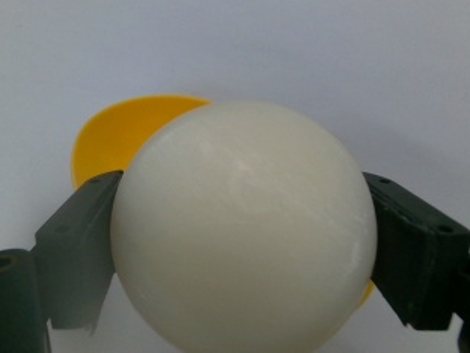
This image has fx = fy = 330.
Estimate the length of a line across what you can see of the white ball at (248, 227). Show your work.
Real size ≈ 5.9 cm
Edges: (112, 227), (375, 227)
Size in the image = 375 − 112 = 263 px
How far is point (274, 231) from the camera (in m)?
0.064
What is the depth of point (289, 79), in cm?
20.2
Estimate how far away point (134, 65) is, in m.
0.219
